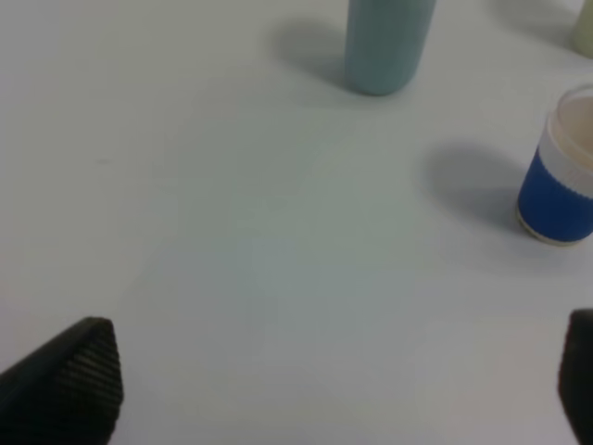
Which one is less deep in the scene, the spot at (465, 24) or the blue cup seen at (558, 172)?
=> Should be the blue cup seen at (558, 172).
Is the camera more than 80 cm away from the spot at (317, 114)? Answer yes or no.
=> No
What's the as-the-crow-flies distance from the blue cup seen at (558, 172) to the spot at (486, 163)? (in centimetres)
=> Around 10.0 cm, point to point.
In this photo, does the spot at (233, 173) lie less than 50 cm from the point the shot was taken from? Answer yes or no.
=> Yes
